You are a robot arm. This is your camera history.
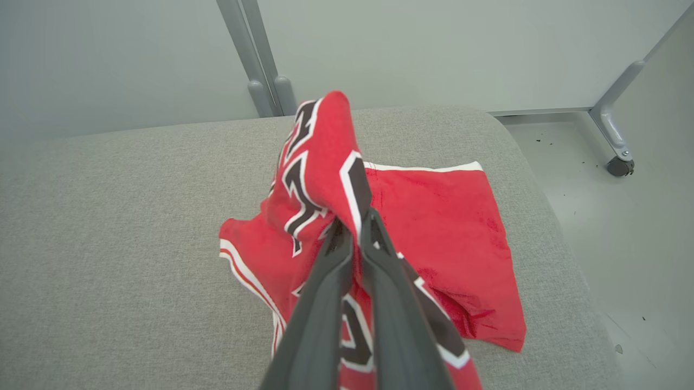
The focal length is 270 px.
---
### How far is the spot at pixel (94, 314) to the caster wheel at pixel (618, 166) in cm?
116.8

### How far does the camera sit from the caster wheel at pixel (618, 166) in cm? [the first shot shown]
74.0

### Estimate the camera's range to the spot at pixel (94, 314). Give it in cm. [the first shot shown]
25.3

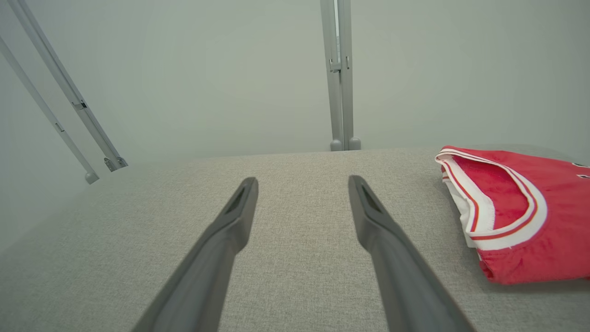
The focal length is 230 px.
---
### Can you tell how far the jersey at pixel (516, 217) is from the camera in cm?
20.6

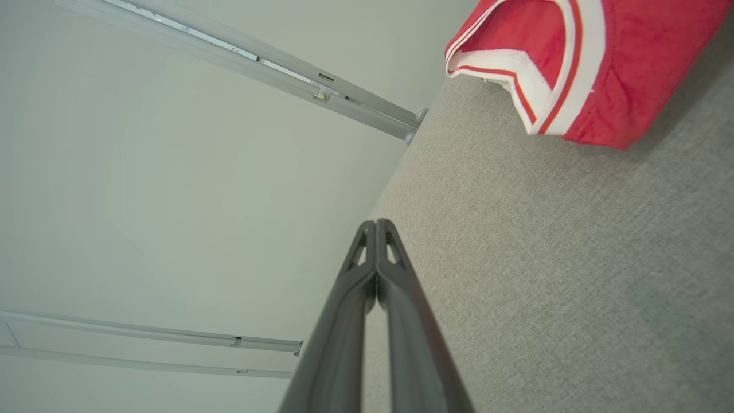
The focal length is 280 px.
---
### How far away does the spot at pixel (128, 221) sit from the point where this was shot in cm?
61.0

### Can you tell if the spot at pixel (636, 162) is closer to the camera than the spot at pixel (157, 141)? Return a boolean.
True

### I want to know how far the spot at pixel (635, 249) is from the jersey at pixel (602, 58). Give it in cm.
9.8

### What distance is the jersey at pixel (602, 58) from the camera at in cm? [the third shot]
13.2

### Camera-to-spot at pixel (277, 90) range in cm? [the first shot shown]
64.3

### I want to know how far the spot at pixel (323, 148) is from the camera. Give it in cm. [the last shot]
64.4

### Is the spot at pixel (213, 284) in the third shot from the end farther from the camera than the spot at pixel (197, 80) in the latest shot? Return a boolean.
False

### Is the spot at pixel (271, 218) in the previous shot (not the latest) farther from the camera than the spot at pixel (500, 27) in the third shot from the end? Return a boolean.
False

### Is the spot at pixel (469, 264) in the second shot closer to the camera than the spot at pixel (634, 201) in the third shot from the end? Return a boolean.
True

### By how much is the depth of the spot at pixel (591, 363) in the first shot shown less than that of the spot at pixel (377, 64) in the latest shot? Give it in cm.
35.3

